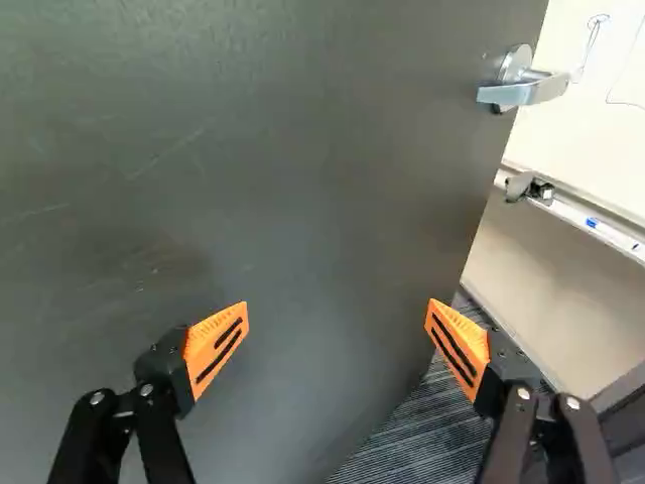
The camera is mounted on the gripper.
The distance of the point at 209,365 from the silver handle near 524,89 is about 368mm.
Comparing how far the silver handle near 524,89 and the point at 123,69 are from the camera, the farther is the silver handle near 524,89.
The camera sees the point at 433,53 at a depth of 217mm.
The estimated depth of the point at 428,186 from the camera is 316mm.
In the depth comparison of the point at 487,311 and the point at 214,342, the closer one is the point at 214,342.
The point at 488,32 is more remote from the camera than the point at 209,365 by 106mm.
